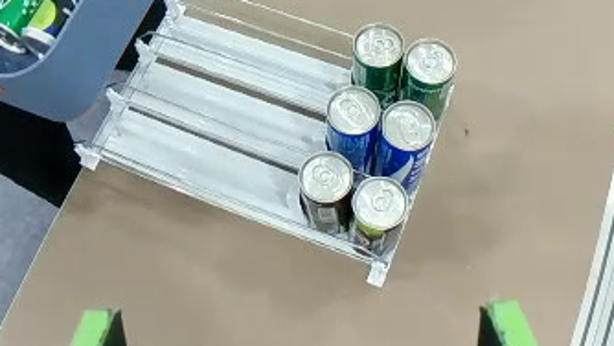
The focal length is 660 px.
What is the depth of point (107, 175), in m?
0.756
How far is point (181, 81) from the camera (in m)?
0.799
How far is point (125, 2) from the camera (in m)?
0.579
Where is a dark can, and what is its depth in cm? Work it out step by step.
Pixel: (328, 175)
Edge pixels: (300, 193), (350, 193)
Apparent size = 350 - 300 = 50 px
True size ≈ 4.6 cm
Depth = focal length * true size / apparent size = 660 * 4.6 / 50 = 60.7 cm
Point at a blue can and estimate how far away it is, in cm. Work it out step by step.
Pixel: (352, 111)
Edge pixels: (328, 129), (377, 129)
Apparent size = 377 - 328 = 49 px
True size ≈ 4.7 cm
Depth = focal length * true size / apparent size = 660 * 4.7 / 49 = 63.3 cm
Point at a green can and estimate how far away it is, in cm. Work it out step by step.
Pixel: (431, 61)
Edge pixels: (403, 71), (453, 83)
Apparent size = sqrt((453 - 403)^2 + (83 - 71)^2) = 51 px
True size ≈ 5.2 cm
Depth = focal length * true size / apparent size = 660 * 5.2 / 51 = 67.3 cm
